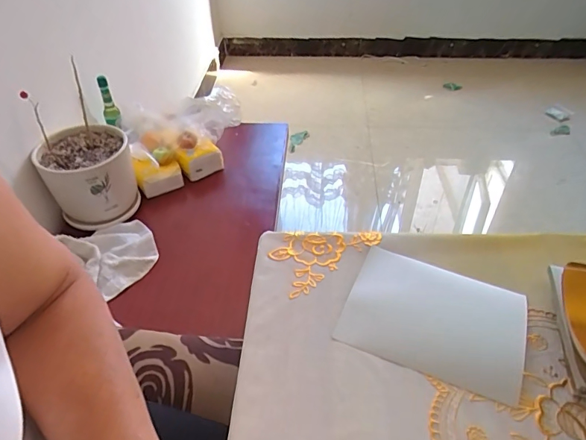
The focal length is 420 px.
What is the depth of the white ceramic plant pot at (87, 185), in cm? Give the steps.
Edge pixels: (32, 164), (132, 164)
Real size ≈ 20.7 cm
Size in the image = 132 − 32 = 100 px
Depth = focal length × real size ÷ size in the image = 420 × 20.7 ÷ 100 = 86.9 cm
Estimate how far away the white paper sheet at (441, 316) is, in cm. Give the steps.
Edge pixels: (347, 297), (524, 355)
Real size ≈ 19.5 cm
Size in the image = √((524 − 347)² + (355 − 297)²) = 186 px
Depth = focal length × real size ÷ size in the image = 420 × 19.5 ÷ 186 = 44.0 cm
